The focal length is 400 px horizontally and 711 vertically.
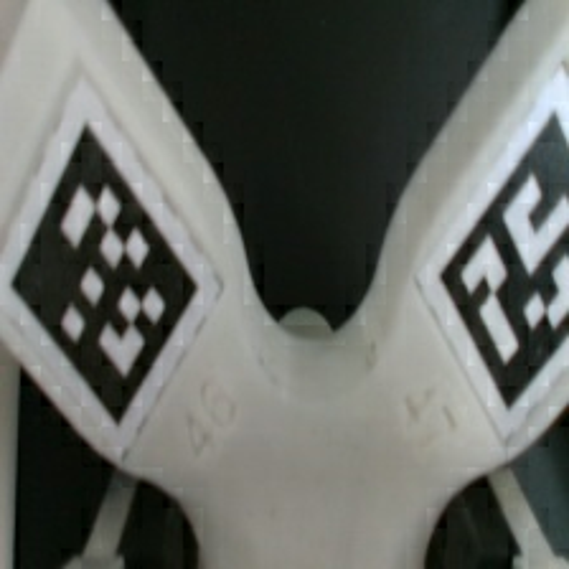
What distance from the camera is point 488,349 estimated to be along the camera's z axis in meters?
0.063

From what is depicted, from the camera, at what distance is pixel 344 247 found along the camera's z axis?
0.378 feet

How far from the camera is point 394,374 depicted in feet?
0.193

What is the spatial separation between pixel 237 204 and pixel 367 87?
0.043 m

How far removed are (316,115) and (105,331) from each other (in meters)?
0.075

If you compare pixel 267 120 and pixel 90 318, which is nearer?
pixel 90 318

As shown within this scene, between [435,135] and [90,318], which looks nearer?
[90,318]

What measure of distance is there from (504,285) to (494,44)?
3.07 inches

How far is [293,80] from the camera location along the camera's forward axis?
0.391ft

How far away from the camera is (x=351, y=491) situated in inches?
2.38

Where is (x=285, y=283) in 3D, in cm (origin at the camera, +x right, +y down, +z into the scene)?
(-0.1, 0.1, 11.4)

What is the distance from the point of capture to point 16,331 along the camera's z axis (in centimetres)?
6.0

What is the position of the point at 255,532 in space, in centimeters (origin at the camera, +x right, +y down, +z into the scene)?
(-0.5, 2.2, 6.2)

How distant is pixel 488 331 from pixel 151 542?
5.6 centimetres

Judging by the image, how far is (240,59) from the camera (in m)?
0.120

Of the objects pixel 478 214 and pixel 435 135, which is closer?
pixel 478 214

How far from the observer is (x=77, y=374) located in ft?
0.204

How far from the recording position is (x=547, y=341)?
0.062 m

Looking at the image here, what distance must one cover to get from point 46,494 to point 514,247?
0.116 meters

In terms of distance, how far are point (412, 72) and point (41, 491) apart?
124mm

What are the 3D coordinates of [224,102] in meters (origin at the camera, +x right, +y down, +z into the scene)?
(-0.019, -0.029, 0.119)
